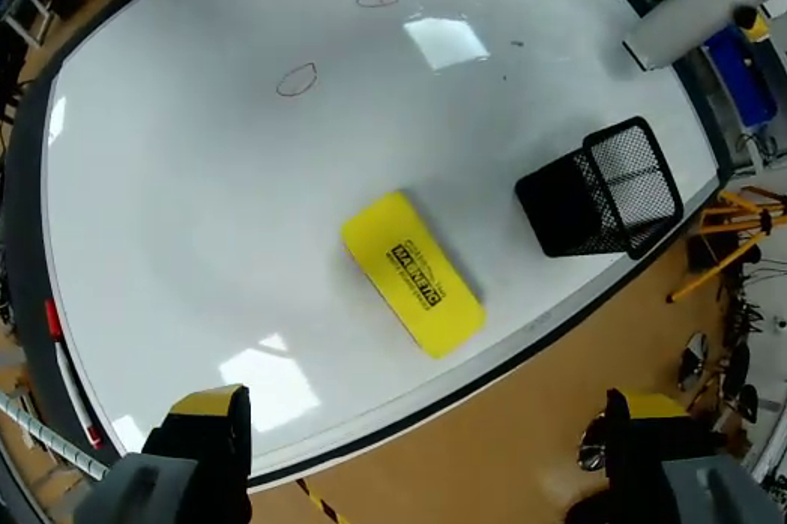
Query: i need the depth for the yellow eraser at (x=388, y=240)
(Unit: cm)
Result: roughly 20.1 centimetres
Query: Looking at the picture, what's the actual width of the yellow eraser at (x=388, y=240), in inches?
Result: roughly 1.8 inches
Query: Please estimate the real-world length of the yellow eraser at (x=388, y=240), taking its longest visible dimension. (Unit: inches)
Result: roughly 4.3 inches
